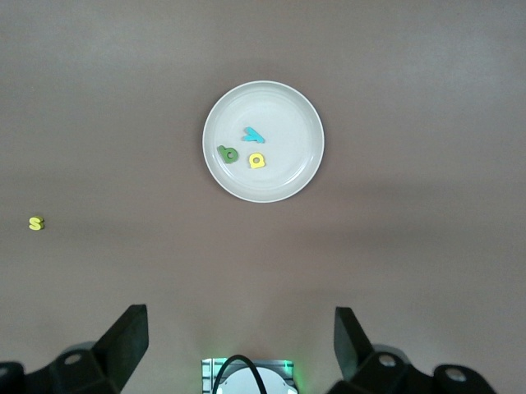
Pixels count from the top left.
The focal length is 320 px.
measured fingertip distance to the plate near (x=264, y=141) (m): 0.403
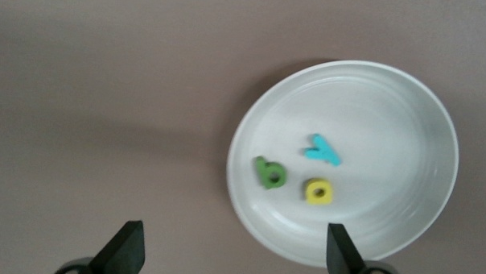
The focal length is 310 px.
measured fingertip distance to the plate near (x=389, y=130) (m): 0.178
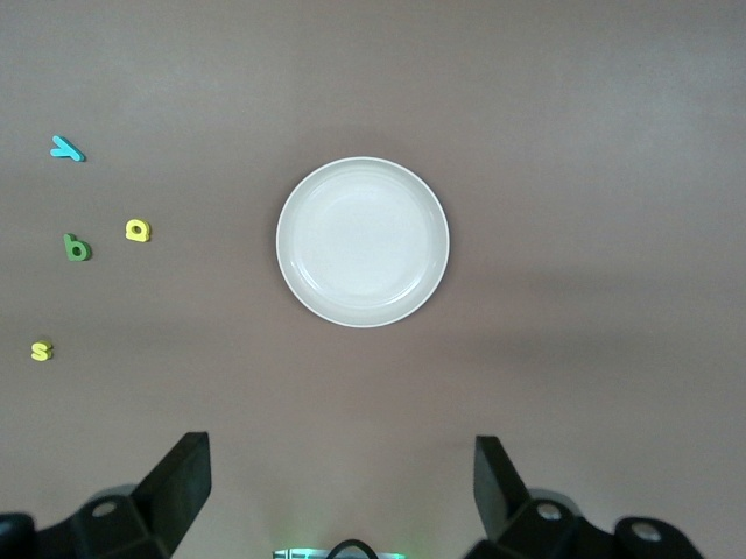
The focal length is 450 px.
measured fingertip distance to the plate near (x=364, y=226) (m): 0.388
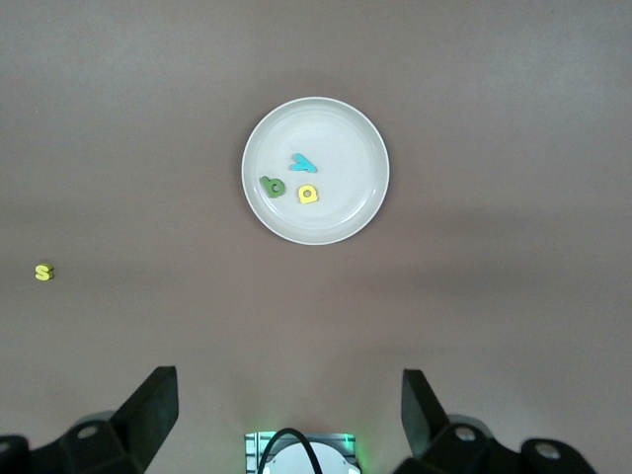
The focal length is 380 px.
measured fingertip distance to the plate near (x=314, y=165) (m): 0.399
